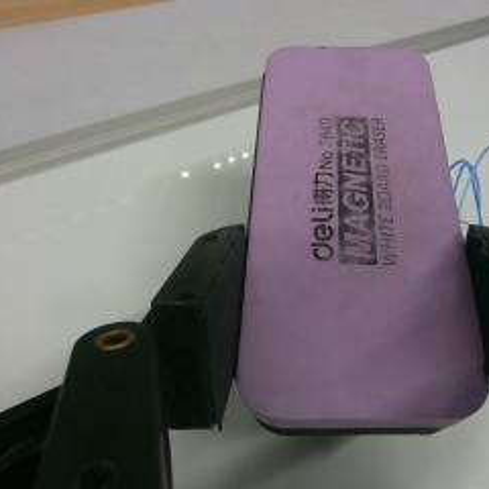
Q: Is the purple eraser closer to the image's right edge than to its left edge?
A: yes
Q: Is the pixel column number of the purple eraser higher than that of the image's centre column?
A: yes
